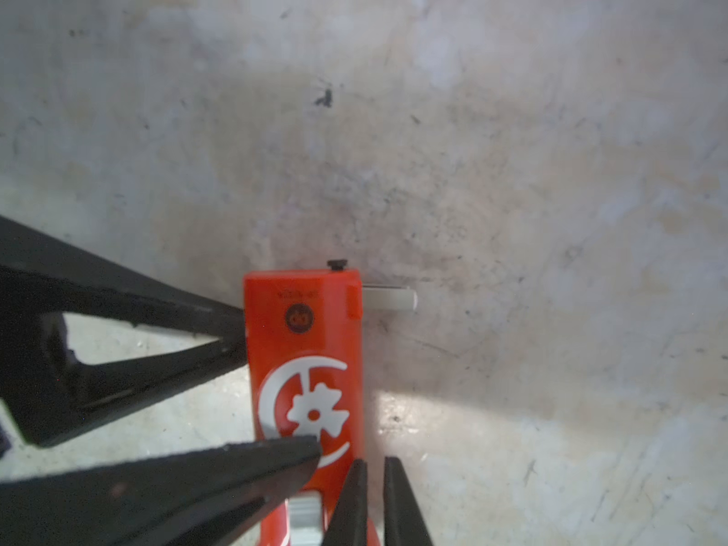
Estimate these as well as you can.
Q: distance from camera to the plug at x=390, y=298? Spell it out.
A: One hundred eight millimetres
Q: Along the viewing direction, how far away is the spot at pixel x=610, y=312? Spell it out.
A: Ninety-six millimetres
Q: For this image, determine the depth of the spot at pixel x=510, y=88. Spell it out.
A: Ninety-three millimetres
